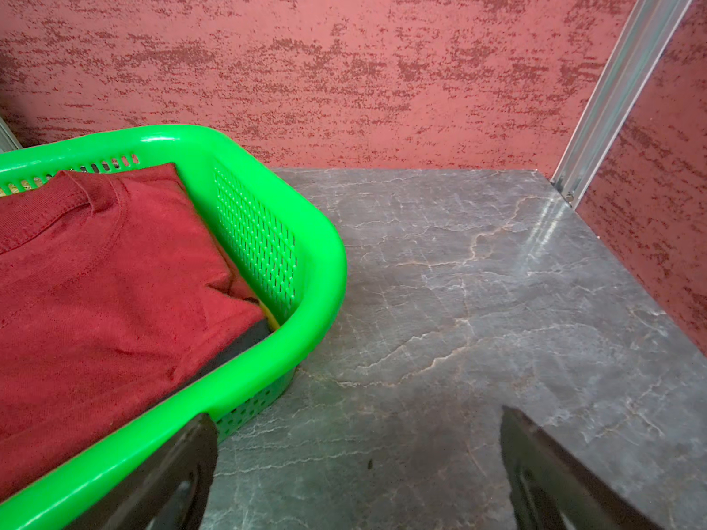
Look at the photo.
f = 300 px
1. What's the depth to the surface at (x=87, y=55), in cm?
36 centimeters
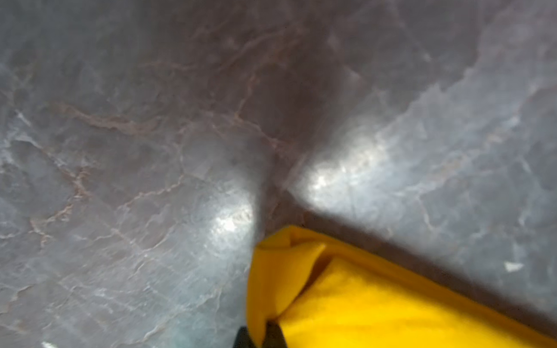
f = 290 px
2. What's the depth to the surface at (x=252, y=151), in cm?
9 centimeters
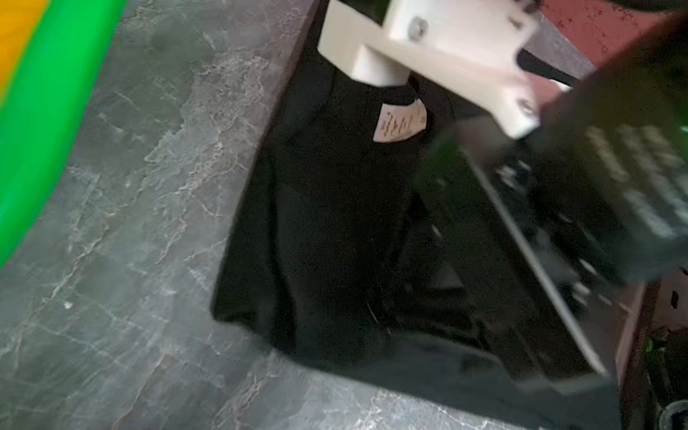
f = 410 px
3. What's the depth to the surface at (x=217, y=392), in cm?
17 centimeters
